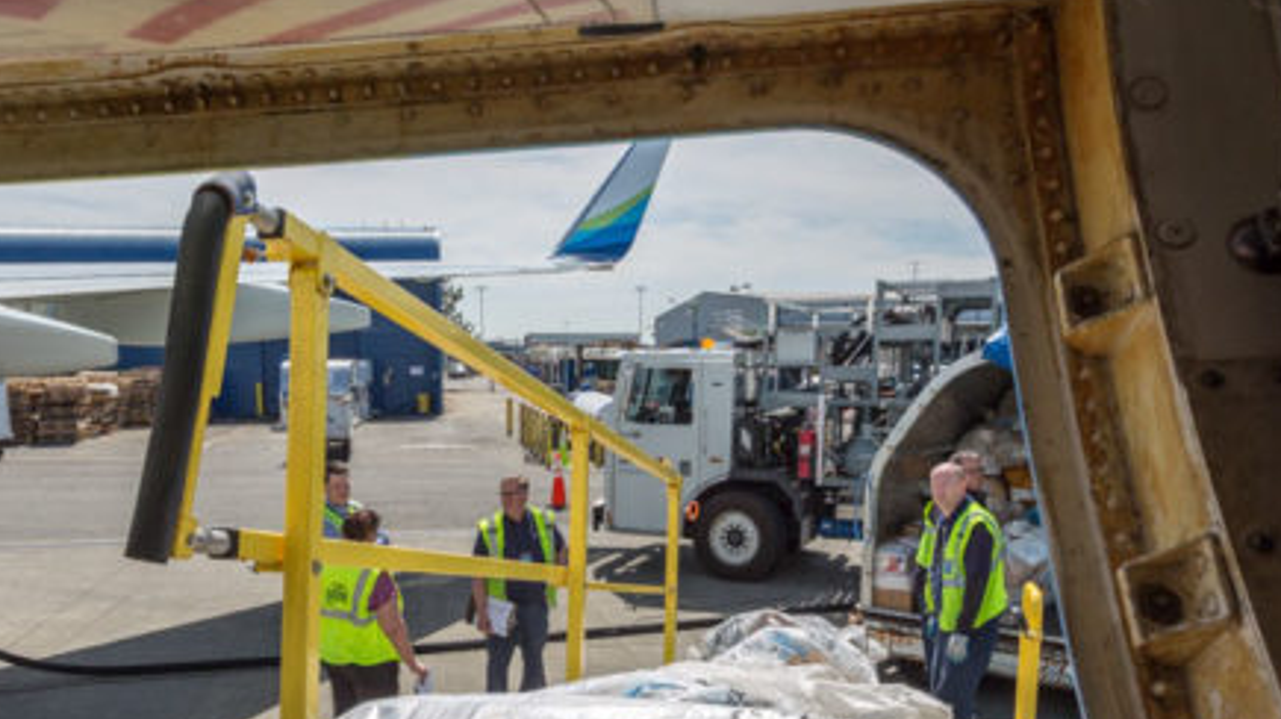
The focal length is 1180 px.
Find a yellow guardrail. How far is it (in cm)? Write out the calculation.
Position in the image: (310, 464)
Edge pixels: (222, 281), (669, 658)
Size in the image = sqrt((669 - 222)^2 + (658 - 281)^2) = 585 px
Actual size: about 143.2 cm
Distance from the camera = focal length * actual size / size in the image = 1180 * 143.2 / 585 = 288.8 cm
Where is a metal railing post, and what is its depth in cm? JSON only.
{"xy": [301, 511], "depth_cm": 286.8}
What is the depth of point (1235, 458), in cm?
238.7
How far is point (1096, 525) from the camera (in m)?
2.59
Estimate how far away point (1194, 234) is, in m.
2.44
